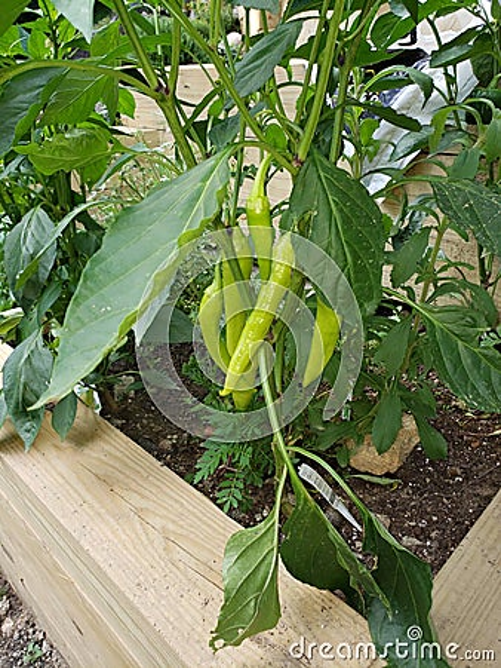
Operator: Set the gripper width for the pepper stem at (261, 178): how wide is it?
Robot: 0.6 centimeters
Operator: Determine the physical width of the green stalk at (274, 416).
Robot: 0.6 centimeters
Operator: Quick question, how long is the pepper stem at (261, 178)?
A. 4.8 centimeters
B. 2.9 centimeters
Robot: B. 2.9 centimeters
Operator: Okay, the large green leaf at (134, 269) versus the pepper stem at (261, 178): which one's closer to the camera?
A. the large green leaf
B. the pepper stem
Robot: A. the large green leaf
